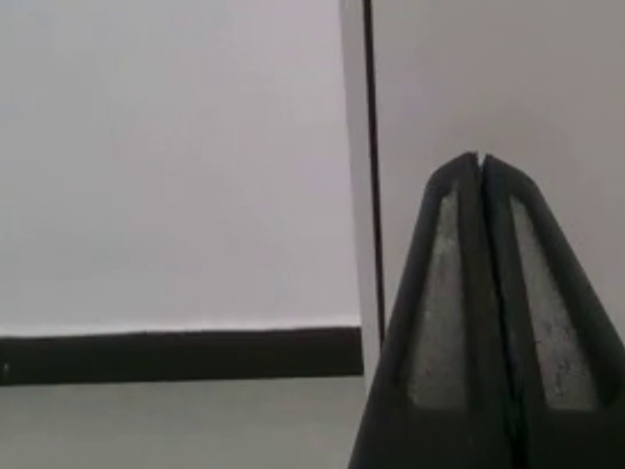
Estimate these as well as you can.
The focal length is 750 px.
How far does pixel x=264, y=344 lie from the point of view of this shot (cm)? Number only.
72.2
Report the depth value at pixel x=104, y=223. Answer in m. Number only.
0.657
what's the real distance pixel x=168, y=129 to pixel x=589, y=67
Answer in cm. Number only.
39.3
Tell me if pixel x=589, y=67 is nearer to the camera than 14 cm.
no
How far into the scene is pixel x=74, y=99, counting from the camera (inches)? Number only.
23.0
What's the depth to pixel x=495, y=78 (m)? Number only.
0.264
